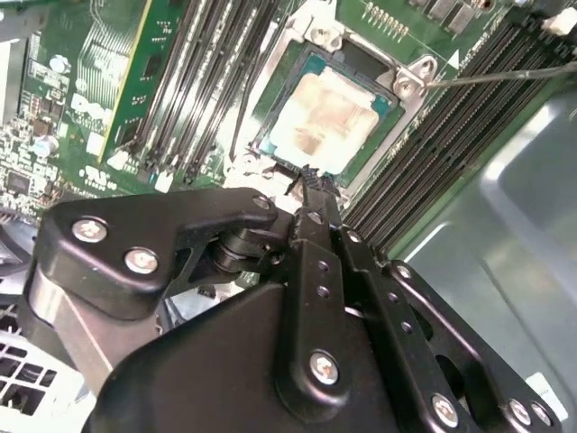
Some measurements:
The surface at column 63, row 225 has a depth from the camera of 6.7 centimetres.
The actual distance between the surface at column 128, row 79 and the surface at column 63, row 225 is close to 9.1 centimetres.
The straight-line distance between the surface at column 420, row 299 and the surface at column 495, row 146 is 12.2 centimetres.
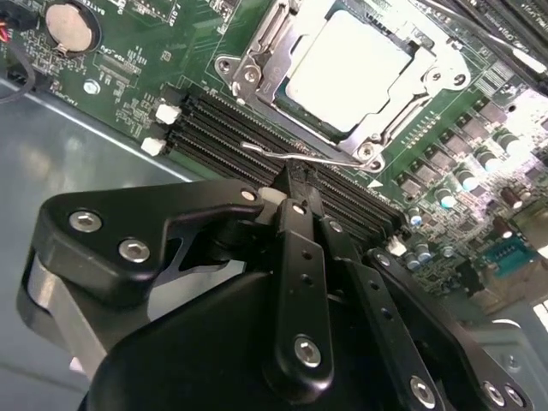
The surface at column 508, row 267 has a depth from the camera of 21.0 centimetres.
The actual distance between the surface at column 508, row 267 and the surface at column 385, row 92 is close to 14.2 centimetres.
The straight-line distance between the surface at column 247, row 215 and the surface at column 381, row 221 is 12.2 centimetres.
